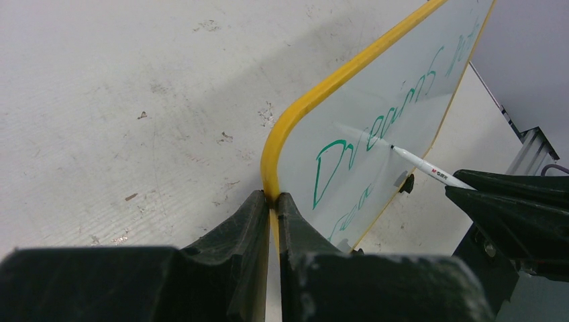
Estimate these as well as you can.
- closest to claw, the whiteboard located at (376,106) or the marker: the whiteboard
